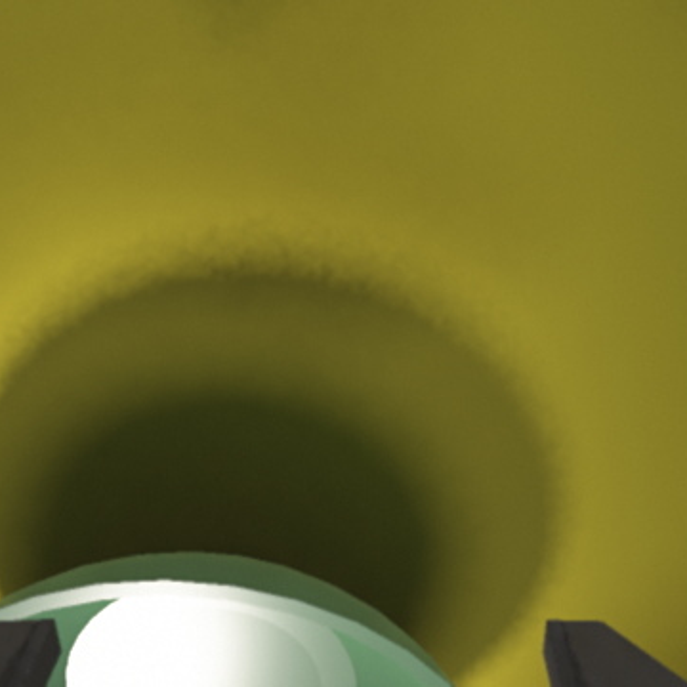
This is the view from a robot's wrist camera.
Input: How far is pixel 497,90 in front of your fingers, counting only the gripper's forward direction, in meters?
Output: 0.063
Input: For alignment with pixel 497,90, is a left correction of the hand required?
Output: No
